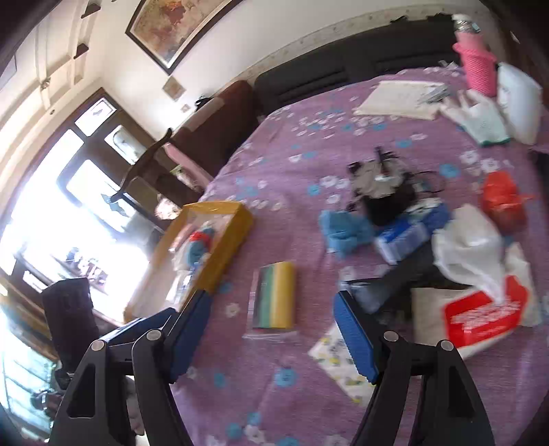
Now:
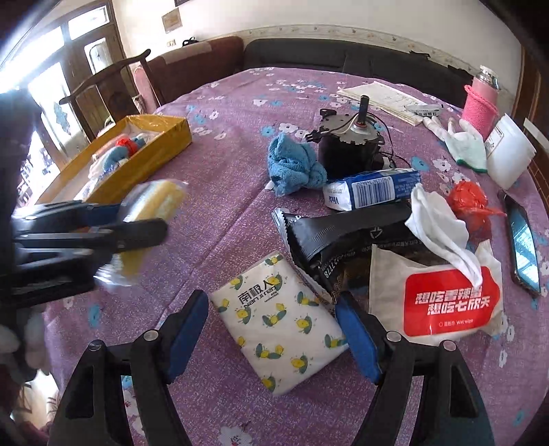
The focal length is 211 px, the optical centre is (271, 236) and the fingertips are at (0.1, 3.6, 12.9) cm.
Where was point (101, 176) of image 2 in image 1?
[191, 272]
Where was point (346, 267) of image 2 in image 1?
[401, 307]
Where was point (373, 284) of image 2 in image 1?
[418, 317]
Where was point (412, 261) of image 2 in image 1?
[448, 289]
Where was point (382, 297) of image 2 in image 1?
[427, 325]
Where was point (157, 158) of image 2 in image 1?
[232, 244]
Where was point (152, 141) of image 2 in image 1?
[223, 233]
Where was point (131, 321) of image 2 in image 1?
[252, 378]
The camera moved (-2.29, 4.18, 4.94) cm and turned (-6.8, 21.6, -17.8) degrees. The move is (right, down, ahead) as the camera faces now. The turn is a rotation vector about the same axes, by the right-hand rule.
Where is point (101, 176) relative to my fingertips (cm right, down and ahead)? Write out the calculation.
In image 1: (191, 272)
Lens distortion: too large to triangulate
Estimated depth ≈ 19.0 cm
Right of the camera ≈ -21.1 cm
Down from the camera ≈ -7.5 cm
From the fingertips = (right, down, depth) - fingertips = (-21.1, -7.5, 19.0) - (0.1, 3.6, 12.9) = (-21.2, -11.1, 6.1) cm
Between the fingers? no
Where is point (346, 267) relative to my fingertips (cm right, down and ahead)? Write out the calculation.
In image 1: (401, 307)
Lens distortion: too large to triangulate
Estimated depth ≈ 12.8 cm
Right of the camera ≈ 4.8 cm
Down from the camera ≈ 1.9 cm
From the fingertips = (right, down, depth) - fingertips = (4.8, 1.9, 12.8) - (0.1, 3.6, 12.9) = (4.7, -1.7, -0.1) cm
Between the fingers? maybe
